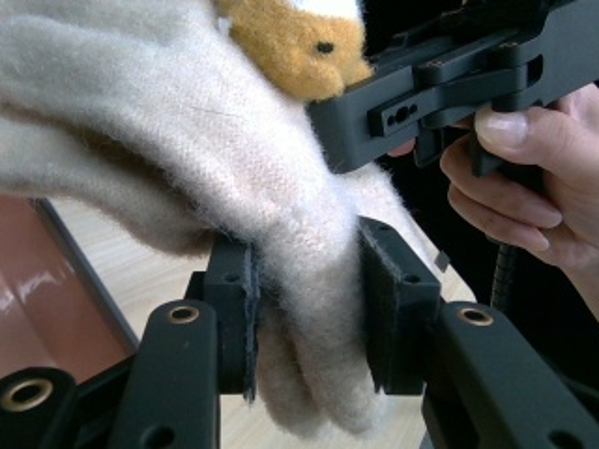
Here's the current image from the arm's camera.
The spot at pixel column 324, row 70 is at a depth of one hundred twelve millimetres.
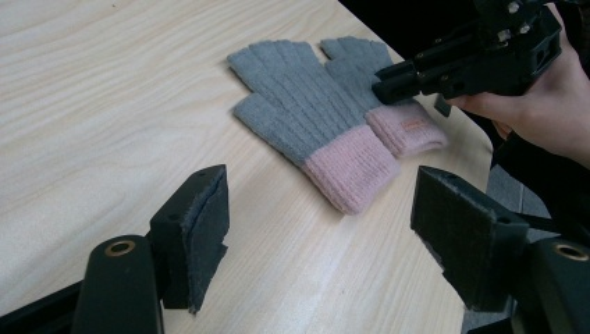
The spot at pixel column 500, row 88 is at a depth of two hundred thirty-nine millimetres.
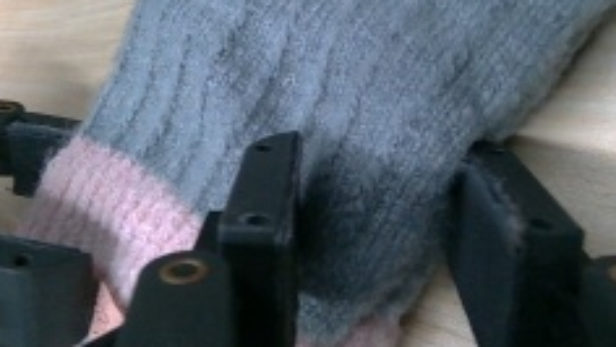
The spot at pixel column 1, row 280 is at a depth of one hundred nine millimetres.
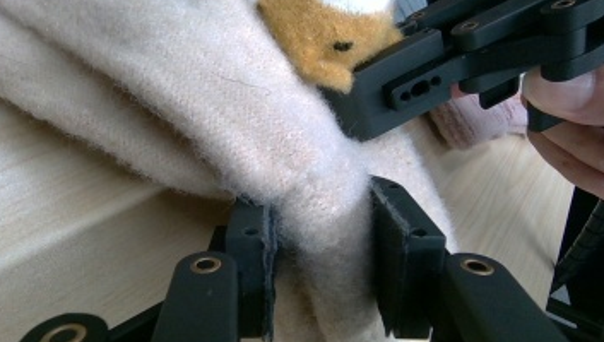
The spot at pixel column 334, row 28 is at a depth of one hundred eleven millimetres.
